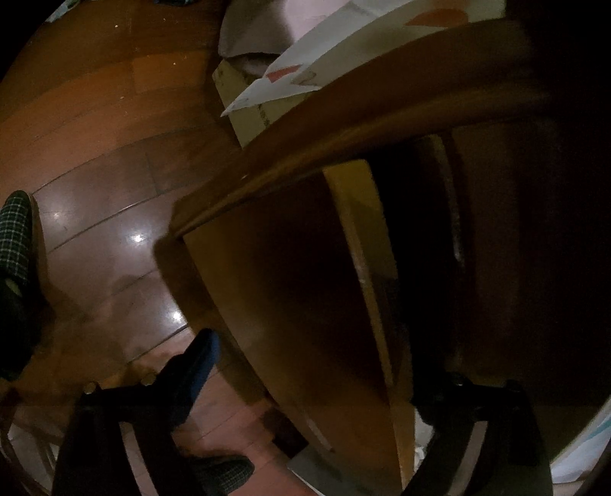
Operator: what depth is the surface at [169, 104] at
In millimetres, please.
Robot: 326 mm
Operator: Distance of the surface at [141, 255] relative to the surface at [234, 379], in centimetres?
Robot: 30.3 cm
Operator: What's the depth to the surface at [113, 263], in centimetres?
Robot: 29.2 cm
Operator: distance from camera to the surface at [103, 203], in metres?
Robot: 0.274 m
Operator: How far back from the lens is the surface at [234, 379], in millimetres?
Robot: 429 mm
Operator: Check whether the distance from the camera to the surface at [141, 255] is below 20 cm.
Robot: No
